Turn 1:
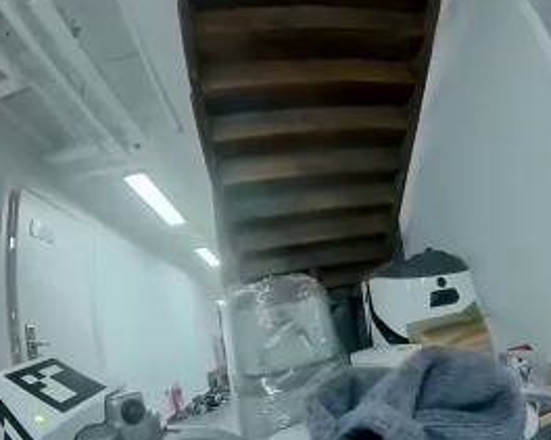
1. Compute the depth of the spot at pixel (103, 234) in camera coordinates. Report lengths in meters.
Roughly 3.03 m.
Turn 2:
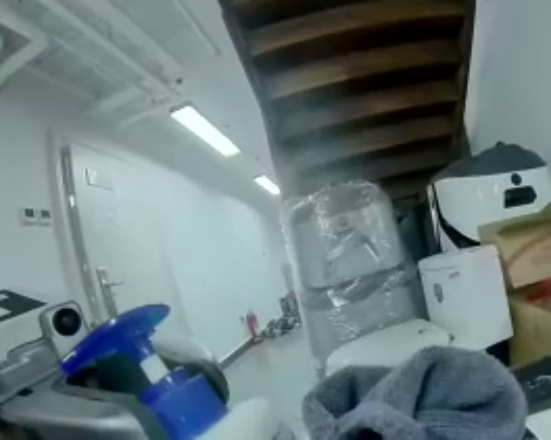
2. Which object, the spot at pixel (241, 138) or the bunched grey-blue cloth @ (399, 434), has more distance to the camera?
The spot at pixel (241, 138).
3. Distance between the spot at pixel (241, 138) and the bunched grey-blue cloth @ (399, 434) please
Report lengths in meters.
Roughly 3.89 m.
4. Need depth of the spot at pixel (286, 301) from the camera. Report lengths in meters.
Roughly 5.31 m.
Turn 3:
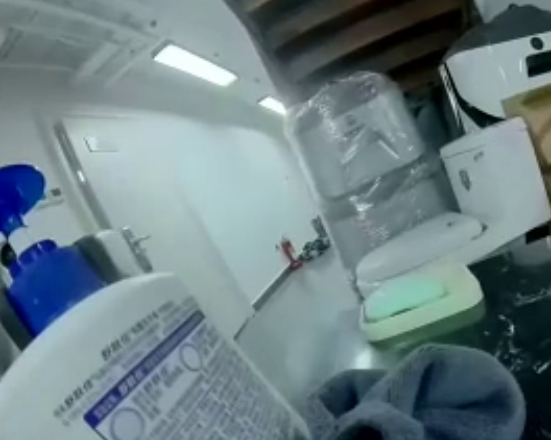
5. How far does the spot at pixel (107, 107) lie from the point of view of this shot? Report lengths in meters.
Roughly 2.53 m.
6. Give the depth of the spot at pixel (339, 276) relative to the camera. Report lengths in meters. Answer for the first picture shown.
Roughly 2.51 m.
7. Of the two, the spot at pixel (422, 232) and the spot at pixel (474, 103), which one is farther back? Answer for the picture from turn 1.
The spot at pixel (422, 232).
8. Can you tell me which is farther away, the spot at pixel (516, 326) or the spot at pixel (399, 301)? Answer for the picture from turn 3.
The spot at pixel (399, 301).
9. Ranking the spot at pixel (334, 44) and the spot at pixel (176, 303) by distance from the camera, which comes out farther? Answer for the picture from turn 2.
The spot at pixel (176, 303).
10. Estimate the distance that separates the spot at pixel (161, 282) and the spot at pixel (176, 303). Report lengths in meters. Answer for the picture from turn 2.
Roughly 0.23 m.
